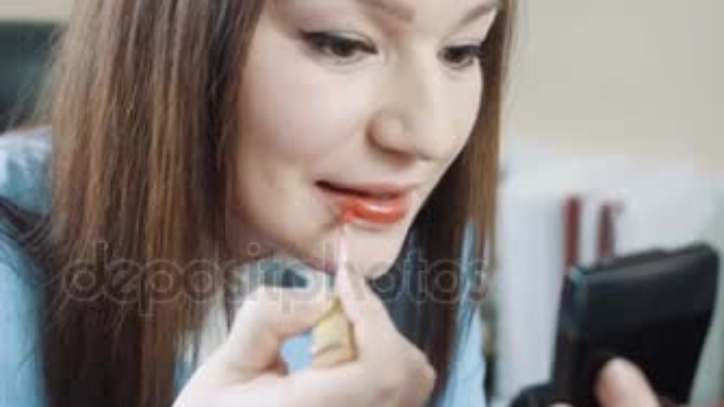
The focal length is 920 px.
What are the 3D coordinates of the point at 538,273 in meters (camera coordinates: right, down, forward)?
(0.17, 0.07, 0.91)

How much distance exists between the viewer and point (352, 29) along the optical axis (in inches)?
16.0

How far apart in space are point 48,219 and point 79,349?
0.24 ft

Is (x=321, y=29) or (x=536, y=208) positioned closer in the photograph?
(x=321, y=29)

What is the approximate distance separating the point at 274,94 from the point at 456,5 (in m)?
0.09

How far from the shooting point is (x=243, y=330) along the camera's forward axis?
36cm

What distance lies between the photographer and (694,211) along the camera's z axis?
0.89 meters

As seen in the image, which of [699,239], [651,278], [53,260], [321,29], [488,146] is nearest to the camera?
[651,278]

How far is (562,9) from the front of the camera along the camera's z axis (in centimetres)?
104

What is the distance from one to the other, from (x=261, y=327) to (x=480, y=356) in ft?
1.26

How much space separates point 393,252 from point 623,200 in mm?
476

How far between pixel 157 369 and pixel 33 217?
11cm

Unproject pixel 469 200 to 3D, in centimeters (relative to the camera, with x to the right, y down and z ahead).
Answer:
(7, 0, 59)

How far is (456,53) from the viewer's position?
451 mm

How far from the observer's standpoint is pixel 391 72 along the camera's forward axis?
422 millimetres

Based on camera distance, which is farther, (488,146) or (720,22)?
(720,22)

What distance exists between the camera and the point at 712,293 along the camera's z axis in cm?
36

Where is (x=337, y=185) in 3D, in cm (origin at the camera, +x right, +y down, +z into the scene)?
(-1, -1, 44)

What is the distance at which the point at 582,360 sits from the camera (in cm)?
32

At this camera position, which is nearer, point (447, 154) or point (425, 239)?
point (447, 154)

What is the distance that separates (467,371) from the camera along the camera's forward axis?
0.67 metres

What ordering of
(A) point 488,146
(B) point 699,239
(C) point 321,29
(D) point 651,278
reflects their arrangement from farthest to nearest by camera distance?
(B) point 699,239 → (A) point 488,146 → (C) point 321,29 → (D) point 651,278

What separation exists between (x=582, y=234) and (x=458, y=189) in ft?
1.15
